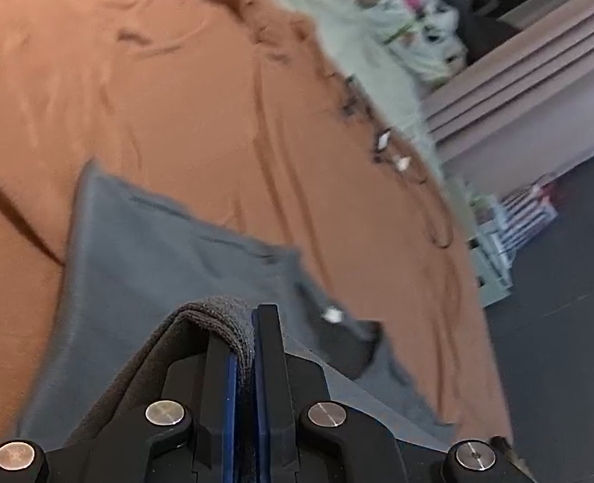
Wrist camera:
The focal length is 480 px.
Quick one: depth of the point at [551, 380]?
approximately 163.5 centimetres
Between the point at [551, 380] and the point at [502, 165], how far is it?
approximately 89.3 centimetres
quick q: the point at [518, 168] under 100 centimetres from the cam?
no
